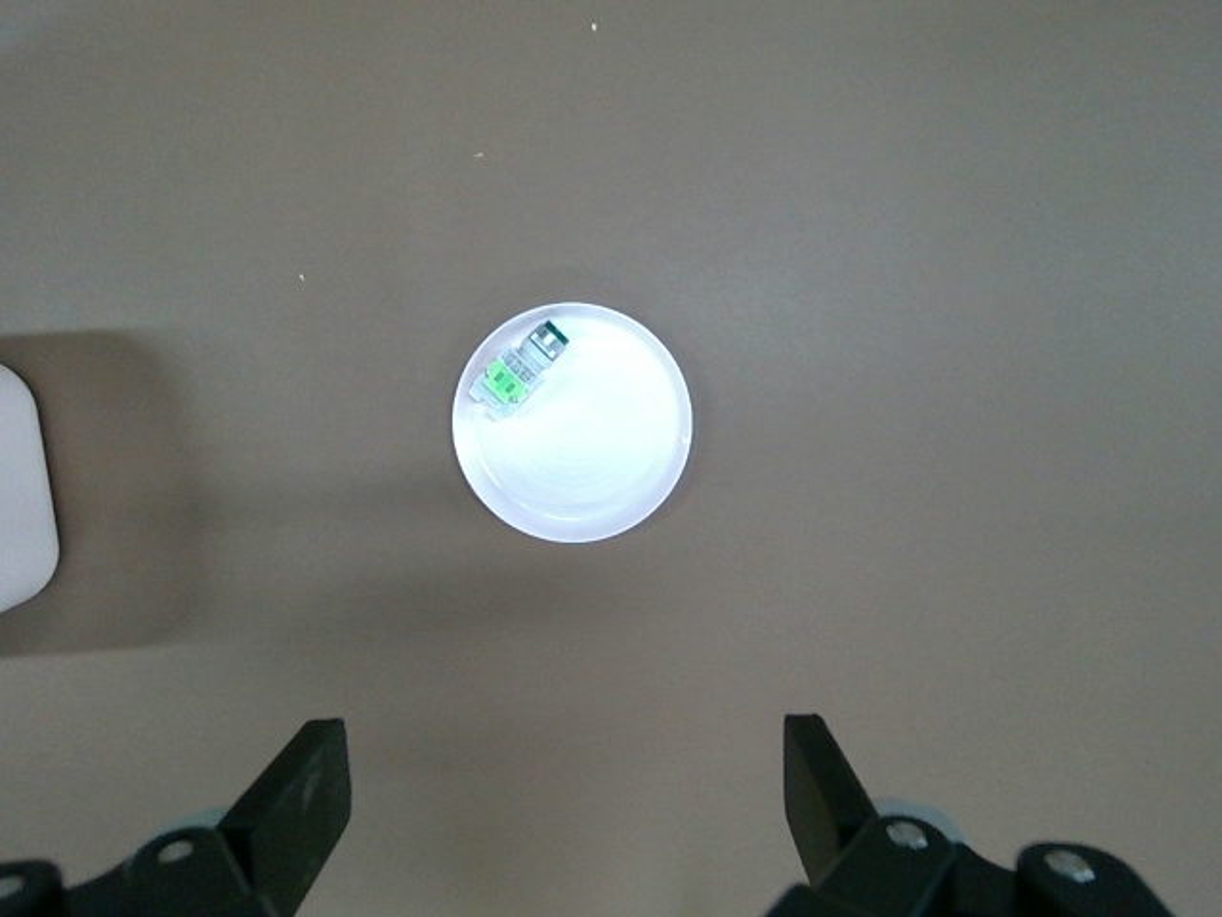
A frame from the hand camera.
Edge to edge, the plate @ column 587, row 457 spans 0.184 m.
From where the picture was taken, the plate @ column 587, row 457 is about 0.585 m away.
